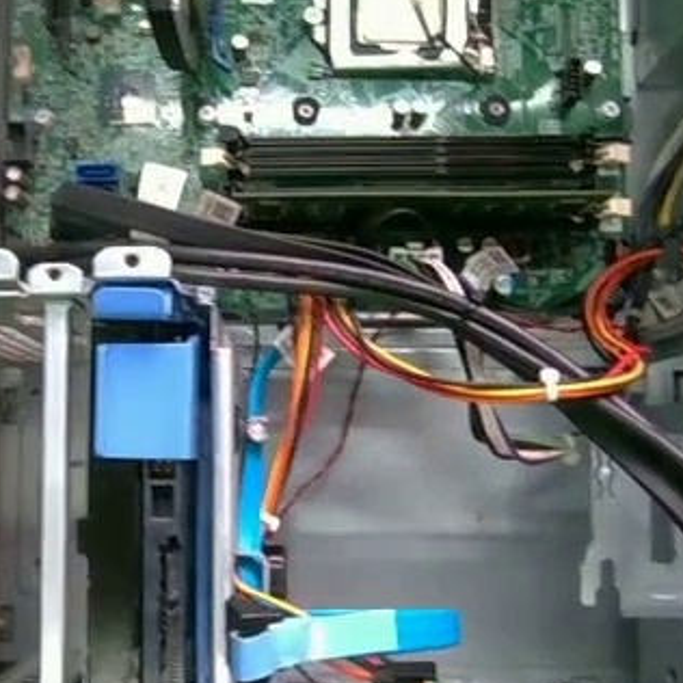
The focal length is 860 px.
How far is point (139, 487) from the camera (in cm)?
19.6
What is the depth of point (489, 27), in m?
0.334
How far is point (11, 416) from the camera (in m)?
0.350
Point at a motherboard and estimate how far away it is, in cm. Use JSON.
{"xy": [375, 65], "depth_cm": 33.4}
